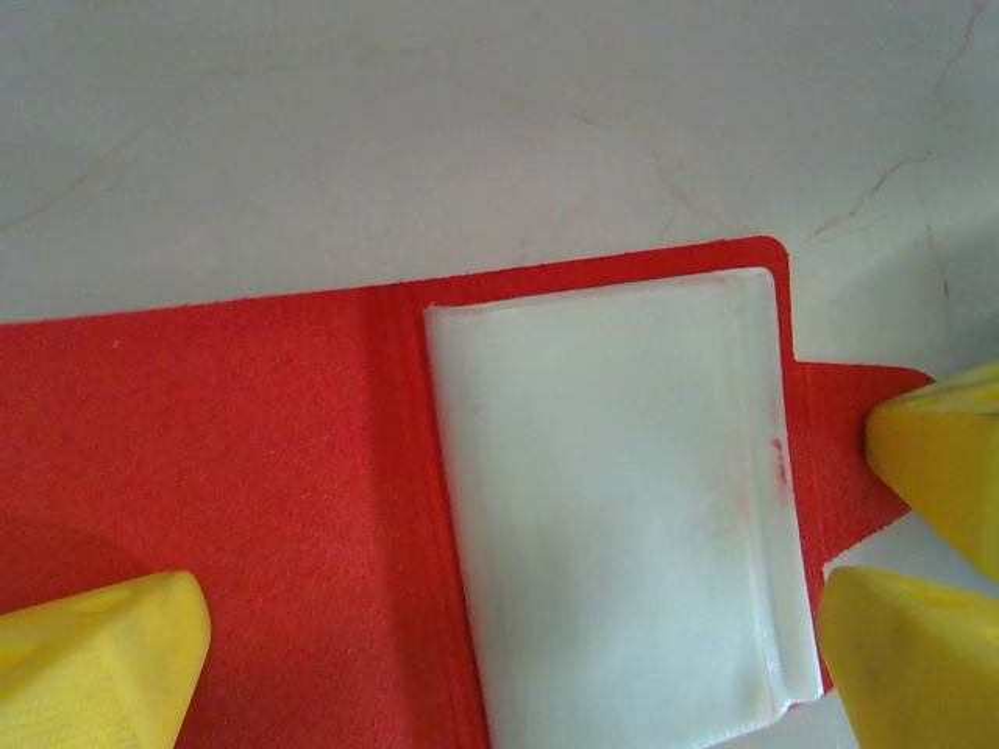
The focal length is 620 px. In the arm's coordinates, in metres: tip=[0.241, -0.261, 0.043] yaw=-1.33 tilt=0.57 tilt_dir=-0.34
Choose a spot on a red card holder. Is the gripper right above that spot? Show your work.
Red card holder: pixel (234, 437)
Going straight down, the gripper lands at: (465, 557)
Error right in the picture ≈ -0.041 m
Error up in the picture ≈ 0.025 m
Picture right, in the arm's axes = (cos(yaw), sin(yaw)) = (cos(-1.33), sin(-1.33)) = (0.238, -0.971)
Picture up, in the arm's axes = (-sin(yaw), cos(yaw)) = (0.971, 0.238)
Move = error right × picture right + error up × picture up = -0.041 × (0.238, -0.971) + 0.025 × (0.971, 0.238) = (0.015, 0.046) m
New position = tip + move = (0.241, -0.261) + (0.015, 0.046) = (0.256, -0.215) m
Distance to move = √(0.015² + 0.046²) = 0.048 m
Lined up (within 0.02 m)? 0.048 ≥ 0.02, so no
